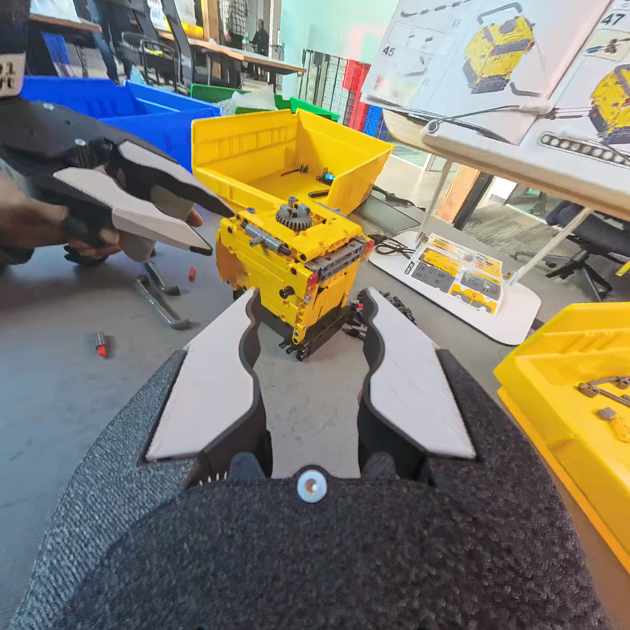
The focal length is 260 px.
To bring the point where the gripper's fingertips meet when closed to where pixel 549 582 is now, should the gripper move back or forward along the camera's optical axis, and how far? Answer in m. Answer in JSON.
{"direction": "back", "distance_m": 0.110}

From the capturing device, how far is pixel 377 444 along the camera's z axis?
73mm

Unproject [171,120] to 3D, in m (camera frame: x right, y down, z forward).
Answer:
(-0.210, -0.284, 0.386)

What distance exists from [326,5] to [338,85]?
98.1 centimetres

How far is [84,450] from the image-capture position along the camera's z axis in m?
0.163

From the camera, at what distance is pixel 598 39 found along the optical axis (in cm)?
21.5

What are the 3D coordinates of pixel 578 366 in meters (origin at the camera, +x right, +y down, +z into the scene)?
(0.245, 0.048, 0.246)

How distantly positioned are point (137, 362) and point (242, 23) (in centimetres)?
686.0

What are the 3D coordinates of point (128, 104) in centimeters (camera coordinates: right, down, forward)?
(-36.1, -40.7, 51.2)

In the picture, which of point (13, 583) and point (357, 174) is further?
point (357, 174)

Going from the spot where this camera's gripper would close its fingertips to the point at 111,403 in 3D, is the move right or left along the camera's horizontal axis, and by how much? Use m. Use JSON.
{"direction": "left", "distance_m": 0.143}

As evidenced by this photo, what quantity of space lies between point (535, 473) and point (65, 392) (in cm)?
25.8

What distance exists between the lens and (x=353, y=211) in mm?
502

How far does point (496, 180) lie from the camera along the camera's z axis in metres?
3.181

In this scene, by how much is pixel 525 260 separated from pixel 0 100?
2.706 m

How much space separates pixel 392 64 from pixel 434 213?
2.622 m

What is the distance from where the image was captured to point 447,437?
64 millimetres

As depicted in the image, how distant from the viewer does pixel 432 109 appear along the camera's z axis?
269 millimetres

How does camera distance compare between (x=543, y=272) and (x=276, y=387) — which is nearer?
(x=276, y=387)

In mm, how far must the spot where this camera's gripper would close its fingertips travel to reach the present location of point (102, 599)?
131

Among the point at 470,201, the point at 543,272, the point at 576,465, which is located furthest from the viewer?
the point at 543,272

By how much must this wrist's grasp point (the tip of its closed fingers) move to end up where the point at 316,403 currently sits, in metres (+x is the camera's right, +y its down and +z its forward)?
(0.001, 0.085, 0.060)

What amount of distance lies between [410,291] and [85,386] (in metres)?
0.342

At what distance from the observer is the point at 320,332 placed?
0.237 meters

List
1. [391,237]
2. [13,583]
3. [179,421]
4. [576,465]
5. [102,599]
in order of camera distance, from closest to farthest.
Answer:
[102,599] < [179,421] < [13,583] < [576,465] < [391,237]

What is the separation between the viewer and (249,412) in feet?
0.230

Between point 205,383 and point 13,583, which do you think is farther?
point 13,583
